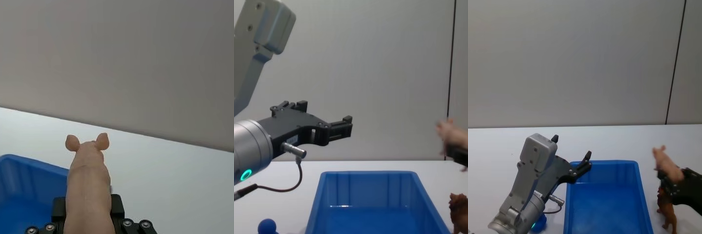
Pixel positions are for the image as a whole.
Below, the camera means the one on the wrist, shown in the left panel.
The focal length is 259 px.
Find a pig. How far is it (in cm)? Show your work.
Position in the image: (87, 178)
Opposite edges: (66, 196), (110, 195)
Size in pixels = √((110 - 66)² + (196 - 195)²) = 44 px
Actual size ≈ 2.6 cm
Depth = focal length × actual size / size in pixels = 259 × 2.6 / 44 = 15.3 cm
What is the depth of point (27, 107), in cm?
68.5
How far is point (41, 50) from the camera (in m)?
0.584
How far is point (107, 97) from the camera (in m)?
0.565
